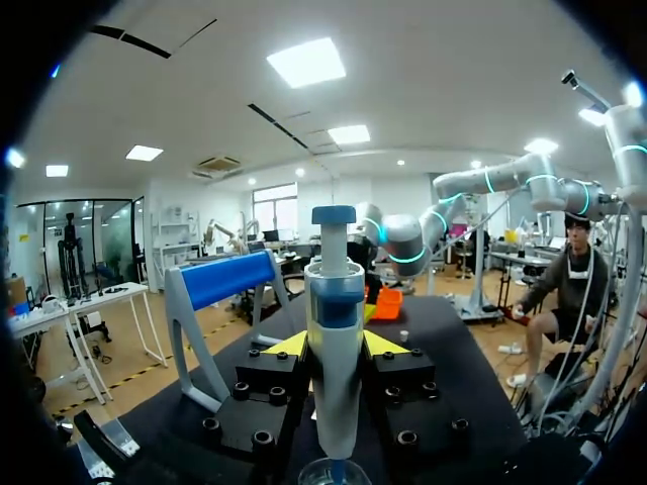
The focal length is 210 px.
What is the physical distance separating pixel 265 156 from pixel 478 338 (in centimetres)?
446.9

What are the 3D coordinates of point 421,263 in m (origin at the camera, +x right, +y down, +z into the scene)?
(0.238, 0.028, 0.558)

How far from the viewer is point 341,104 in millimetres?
2203

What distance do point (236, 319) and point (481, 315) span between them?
298.5cm

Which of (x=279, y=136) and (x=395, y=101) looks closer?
(x=395, y=101)

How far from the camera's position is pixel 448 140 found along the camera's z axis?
3.096 metres

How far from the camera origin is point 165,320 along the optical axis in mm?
2192

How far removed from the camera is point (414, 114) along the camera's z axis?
7.783ft

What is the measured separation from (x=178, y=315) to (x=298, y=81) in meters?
2.232

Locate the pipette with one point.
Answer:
[334, 354]

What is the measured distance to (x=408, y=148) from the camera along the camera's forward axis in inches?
140.31

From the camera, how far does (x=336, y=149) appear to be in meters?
3.796

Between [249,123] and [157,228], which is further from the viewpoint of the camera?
[157,228]

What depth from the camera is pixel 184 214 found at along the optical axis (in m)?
4.081

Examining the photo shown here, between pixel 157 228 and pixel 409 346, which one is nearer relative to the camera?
pixel 409 346

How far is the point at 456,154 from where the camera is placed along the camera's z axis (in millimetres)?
3483

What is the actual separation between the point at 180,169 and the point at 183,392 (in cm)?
473.2

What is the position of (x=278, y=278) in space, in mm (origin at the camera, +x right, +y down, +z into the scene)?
(-138, 63, 516)
